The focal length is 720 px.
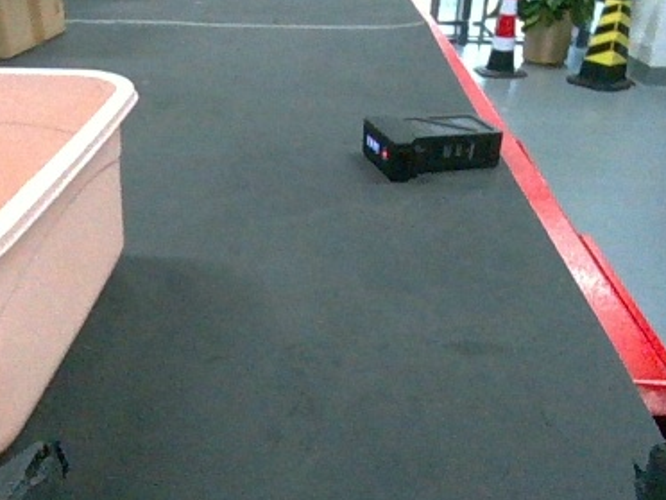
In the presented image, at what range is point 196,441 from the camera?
0.406m

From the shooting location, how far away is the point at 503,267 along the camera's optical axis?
2.008 feet

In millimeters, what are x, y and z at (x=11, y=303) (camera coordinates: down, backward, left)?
(27, -350, 163)

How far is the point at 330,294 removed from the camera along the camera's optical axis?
560mm

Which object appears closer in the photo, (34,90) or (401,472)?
(401,472)

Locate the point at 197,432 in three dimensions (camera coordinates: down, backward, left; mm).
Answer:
(108, -412, 80)

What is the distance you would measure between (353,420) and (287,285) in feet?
0.543

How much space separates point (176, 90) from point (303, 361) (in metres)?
0.699

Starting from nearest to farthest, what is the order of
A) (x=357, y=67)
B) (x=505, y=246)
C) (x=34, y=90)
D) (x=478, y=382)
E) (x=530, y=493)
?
(x=530, y=493) → (x=478, y=382) → (x=34, y=90) → (x=505, y=246) → (x=357, y=67)

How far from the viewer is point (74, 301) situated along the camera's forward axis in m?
0.452

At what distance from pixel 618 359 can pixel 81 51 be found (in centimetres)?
110.5

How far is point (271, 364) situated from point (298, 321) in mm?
55

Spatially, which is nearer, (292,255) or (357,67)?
(292,255)

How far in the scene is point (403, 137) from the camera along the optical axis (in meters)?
0.772

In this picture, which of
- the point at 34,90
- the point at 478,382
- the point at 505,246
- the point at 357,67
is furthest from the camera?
the point at 357,67

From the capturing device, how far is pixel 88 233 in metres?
0.463

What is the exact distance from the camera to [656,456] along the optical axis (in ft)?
0.322

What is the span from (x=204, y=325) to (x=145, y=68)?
0.776 metres

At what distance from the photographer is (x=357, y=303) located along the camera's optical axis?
21.68 inches

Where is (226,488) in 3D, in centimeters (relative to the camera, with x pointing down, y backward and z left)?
(13.0, -37.8, 5.8)

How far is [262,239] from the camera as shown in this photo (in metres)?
0.646

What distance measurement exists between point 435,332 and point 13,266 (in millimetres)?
295
